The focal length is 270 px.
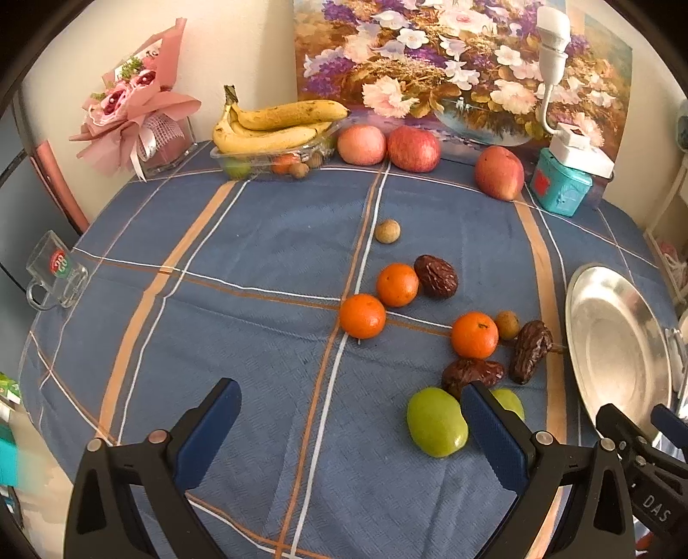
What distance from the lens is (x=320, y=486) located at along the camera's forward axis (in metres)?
0.153

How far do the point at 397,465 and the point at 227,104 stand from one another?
507mm

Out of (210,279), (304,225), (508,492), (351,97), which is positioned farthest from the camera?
(351,97)

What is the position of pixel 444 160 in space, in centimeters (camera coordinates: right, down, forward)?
(15.9, -23.5, 37.1)

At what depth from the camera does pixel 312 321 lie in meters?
0.224

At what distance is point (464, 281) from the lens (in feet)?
0.785

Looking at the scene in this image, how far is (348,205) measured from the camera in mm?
300

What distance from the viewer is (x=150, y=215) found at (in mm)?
337

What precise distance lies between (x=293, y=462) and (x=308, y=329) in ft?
0.360

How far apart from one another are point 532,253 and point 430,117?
0.258 metres

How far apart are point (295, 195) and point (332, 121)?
125 millimetres

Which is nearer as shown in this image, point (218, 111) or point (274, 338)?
point (274, 338)

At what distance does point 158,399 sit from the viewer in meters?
0.185

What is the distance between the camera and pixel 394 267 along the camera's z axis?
0.217 meters

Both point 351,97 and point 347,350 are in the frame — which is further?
point 351,97

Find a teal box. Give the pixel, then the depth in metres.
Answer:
[559,186], 0.264 metres

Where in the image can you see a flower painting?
(465, 64)

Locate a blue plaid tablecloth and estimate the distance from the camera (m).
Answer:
(241,275), 0.254 m

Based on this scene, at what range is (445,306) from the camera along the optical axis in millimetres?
227

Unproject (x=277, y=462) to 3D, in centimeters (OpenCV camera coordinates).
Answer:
(-5.1, 11.7, 16.2)
